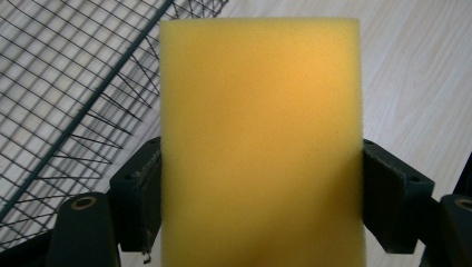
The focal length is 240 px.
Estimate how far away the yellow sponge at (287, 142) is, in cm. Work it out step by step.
Physical span ~ 6.3 cm
Endpoints: (161, 144), (360, 141)
Span in pixels = sqrt((360 - 161)**2 + (144 - 141)**2) = 199 px
Distance = focal length * physical span / span in pixels = 240 * 6.3 / 199 = 7.6 cm
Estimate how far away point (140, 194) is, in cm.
6.4
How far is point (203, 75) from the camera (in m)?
0.071
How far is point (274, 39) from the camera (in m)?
0.070
